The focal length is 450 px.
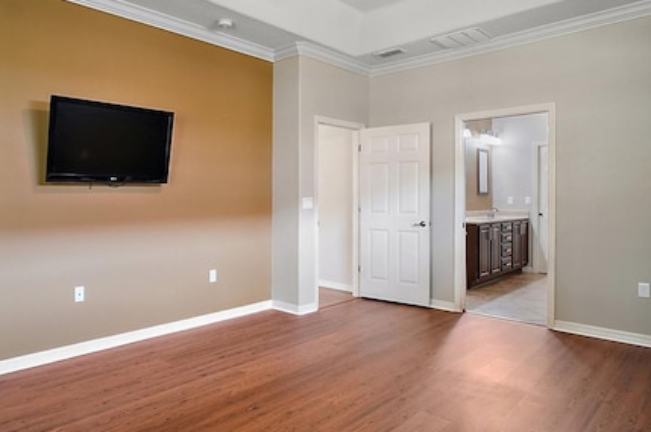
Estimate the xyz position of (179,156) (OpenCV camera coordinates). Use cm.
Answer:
(-140, -57, 414)

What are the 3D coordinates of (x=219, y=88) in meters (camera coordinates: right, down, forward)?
(-1.10, -1.31, 4.50)

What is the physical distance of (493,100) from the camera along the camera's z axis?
5.01 meters

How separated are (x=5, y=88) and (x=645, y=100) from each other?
5190 millimetres

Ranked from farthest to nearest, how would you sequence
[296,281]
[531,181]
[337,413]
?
[531,181] → [296,281] → [337,413]

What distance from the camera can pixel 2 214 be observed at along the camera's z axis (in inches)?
117

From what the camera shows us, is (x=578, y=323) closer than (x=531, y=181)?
Yes

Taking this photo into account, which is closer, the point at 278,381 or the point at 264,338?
the point at 278,381

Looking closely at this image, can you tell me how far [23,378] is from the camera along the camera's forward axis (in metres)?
2.95

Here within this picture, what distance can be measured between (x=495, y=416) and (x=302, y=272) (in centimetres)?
254

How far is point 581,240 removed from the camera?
457 centimetres

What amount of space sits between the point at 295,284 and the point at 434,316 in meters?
1.53

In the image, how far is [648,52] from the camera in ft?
14.0

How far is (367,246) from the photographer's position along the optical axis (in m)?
5.84

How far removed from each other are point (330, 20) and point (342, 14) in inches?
8.5

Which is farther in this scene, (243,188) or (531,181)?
(531,181)

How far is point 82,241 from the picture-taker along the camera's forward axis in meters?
3.43

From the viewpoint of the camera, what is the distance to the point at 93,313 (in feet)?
11.5

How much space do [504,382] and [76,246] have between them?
10.9 feet

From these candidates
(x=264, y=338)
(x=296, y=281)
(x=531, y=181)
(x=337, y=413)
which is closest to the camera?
(x=337, y=413)

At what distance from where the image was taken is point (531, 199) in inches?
325

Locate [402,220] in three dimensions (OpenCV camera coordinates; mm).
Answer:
(884, 48, 5542)

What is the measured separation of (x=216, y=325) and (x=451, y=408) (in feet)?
7.88
